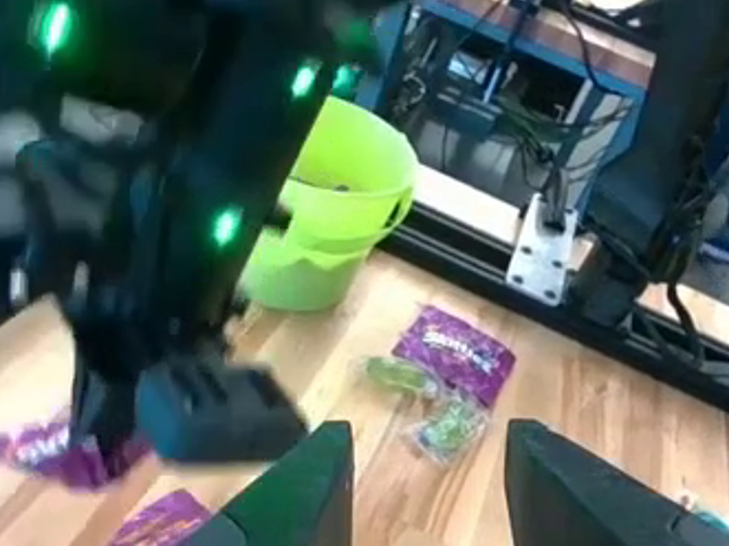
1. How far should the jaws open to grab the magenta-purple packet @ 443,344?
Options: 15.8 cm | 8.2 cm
8.2 cm
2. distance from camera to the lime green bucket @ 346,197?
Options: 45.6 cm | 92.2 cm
45.6 cm
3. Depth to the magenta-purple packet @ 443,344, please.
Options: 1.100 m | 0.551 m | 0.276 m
0.551 m
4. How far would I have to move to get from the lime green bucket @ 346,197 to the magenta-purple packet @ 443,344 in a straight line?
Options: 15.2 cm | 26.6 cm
15.2 cm
